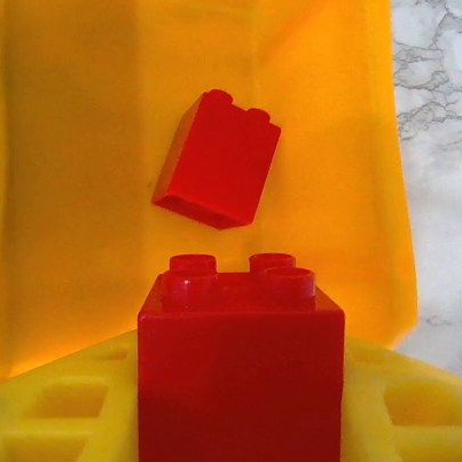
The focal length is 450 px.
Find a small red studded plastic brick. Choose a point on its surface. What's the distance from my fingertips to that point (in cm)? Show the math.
Where the fingertips would meet: at (240, 359), depth ≈ 9.5 cm
Small red studded plastic brick: at (241, 350), depth ≈ 6.4 cm
Forward = object depth - fingertip depth = 6.4 - 9.5 = -3.1 cm
Right of the fingertips ≈ 0.0 cm
Down from the fingertips ≈ -1.1 cm
Straight-line distance = √(forward² + right² + down²) = √((-3.1)² + 0.0² + (-1.1)²) = 3.3 cm
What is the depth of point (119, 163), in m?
0.17
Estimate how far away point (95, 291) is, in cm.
16.6
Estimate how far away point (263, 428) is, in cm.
6.5
